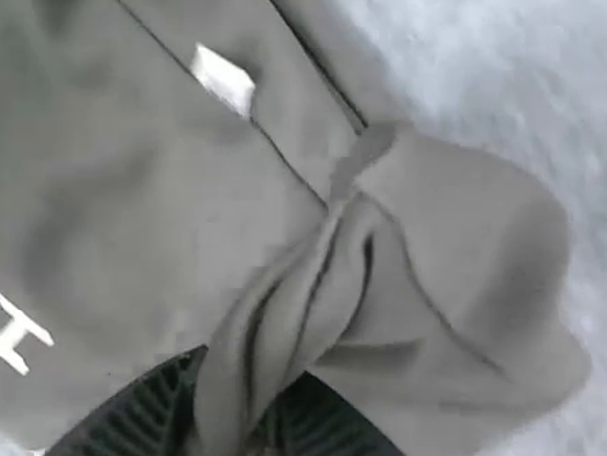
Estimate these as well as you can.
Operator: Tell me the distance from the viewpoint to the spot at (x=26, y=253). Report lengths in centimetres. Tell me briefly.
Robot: 15.3 centimeters or so.
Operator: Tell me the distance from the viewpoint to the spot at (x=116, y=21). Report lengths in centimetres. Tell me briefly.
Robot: 15.4 centimeters or so.
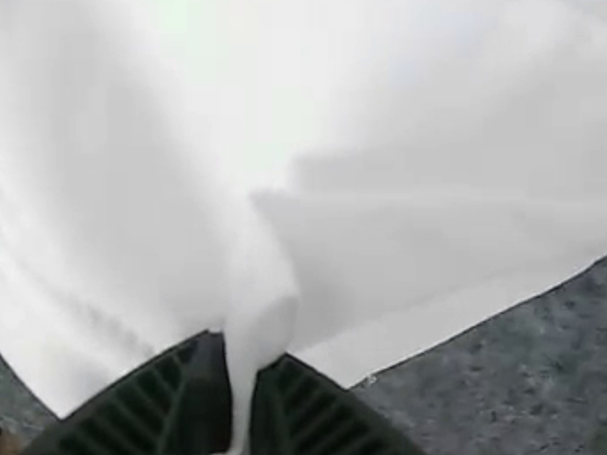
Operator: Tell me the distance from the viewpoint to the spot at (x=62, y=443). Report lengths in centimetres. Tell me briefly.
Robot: 9.9 centimeters or so.
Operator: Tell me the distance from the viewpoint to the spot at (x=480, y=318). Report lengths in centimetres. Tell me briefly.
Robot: 16.8 centimeters or so.
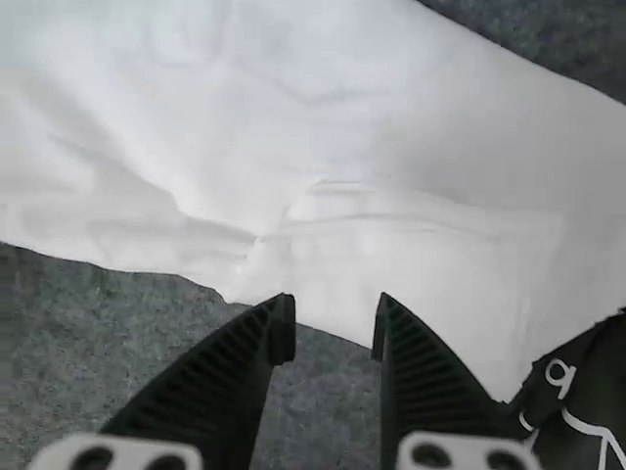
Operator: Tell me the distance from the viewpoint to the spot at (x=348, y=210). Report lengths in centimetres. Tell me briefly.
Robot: 18.8 centimeters or so.
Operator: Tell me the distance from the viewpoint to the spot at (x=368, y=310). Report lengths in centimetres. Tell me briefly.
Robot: 20.5 centimeters or so.
